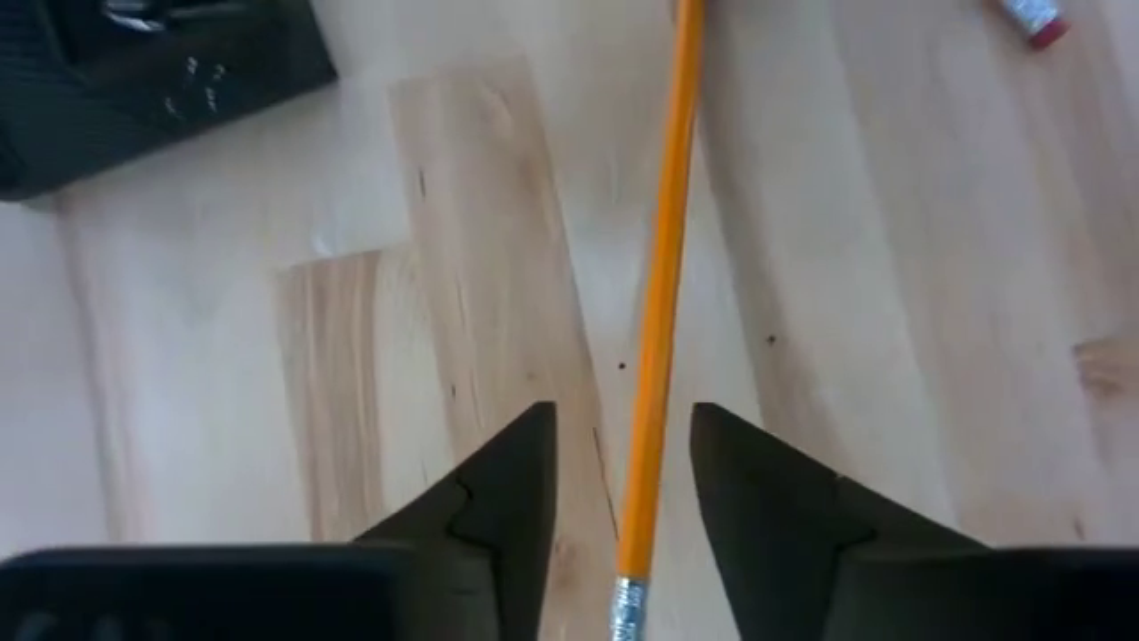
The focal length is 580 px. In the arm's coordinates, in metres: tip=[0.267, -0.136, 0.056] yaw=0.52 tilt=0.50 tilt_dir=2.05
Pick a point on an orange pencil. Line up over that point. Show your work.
Orange pencil: at (654, 346)
Where the gripper would land: (608, 423)
Gap right in the image ≈ 0.013 m
Gap up in the image ≈ 0.021 m
Image right, in the arm's axes = (cos(yaw), sin(yaw)) = (cos(0.52), sin(0.52)) = (0.868, 0.497)
Image up, in the arm's axes = (-sin(yaw), cos(yaw)) = (-0.497, 0.868)
Move = gap right · image right + gap up · image up = 0.013 · (0.868, 0.497) + 0.021 · (-0.497, 0.868) = (0.001, 0.025) m
New position = tip + move = (0.267, -0.136) + (0.001, 0.025) = (0.268, -0.111) m
Distance to move = √(0.001² + 0.025²) = 0.025 m
Lined up already (within 0.02 m)? 0.025 ≥ 0.02, so no
